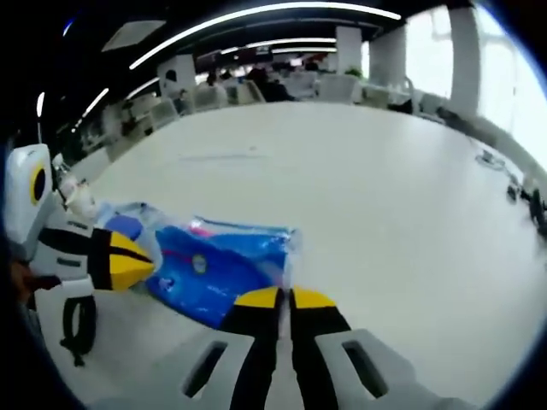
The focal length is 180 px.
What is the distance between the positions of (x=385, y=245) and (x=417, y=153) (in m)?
0.30

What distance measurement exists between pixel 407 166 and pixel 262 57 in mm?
3226

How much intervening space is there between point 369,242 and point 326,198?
3.10 inches

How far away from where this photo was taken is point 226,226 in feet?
0.65

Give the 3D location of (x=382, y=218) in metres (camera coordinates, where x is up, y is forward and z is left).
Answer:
(-0.011, 0.188, -0.116)

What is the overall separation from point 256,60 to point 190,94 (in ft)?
4.12

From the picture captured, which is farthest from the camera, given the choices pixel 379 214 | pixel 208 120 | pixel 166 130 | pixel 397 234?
pixel 166 130

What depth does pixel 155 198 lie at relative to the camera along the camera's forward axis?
10.07 inches

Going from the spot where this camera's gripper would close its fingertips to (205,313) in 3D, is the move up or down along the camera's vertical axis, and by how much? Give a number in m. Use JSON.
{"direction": "down", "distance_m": 0.028}

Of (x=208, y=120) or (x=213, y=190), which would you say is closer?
(x=213, y=190)

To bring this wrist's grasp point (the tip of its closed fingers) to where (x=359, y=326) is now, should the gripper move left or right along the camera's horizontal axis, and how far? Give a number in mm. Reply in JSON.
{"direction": "right", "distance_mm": 48}

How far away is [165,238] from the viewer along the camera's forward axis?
0.14 m

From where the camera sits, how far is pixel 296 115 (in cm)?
53.5

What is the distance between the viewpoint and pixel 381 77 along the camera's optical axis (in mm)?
3163

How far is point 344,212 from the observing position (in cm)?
20.0

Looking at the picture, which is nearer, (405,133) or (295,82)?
(405,133)

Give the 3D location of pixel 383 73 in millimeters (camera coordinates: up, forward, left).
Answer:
(3380, 3038, -2520)

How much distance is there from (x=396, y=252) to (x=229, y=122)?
598mm

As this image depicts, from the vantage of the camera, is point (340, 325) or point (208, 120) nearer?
point (340, 325)

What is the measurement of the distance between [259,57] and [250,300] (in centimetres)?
340.9

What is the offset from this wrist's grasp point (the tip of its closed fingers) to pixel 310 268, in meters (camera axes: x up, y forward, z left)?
(0.002, 0.025, -0.014)

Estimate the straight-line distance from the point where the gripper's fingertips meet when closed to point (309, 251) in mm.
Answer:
44

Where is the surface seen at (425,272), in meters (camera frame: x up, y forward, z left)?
(-0.063, 0.129, -0.141)

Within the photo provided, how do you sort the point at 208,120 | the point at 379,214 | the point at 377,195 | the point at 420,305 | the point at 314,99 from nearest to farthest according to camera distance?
the point at 420,305, the point at 379,214, the point at 377,195, the point at 208,120, the point at 314,99

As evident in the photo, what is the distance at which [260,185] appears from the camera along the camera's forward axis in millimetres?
251

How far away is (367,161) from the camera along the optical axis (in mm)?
286

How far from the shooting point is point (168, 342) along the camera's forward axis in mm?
99
